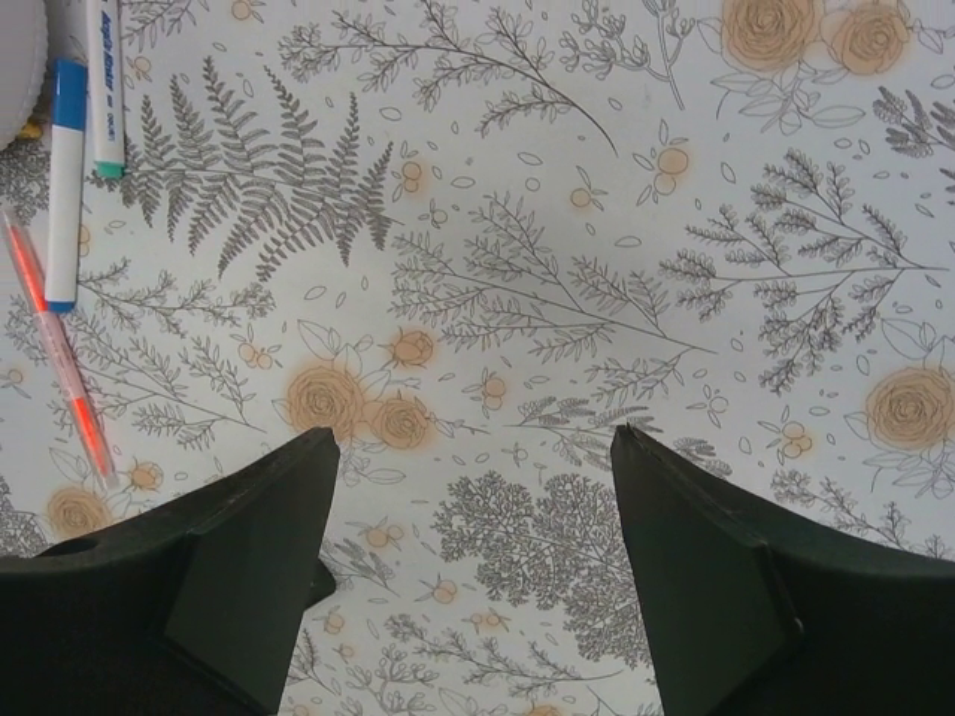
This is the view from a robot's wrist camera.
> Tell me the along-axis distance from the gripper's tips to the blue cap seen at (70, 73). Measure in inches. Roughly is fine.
8 inches.
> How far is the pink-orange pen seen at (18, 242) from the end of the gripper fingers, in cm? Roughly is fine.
29 centimeters.
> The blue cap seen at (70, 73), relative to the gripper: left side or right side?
Left.
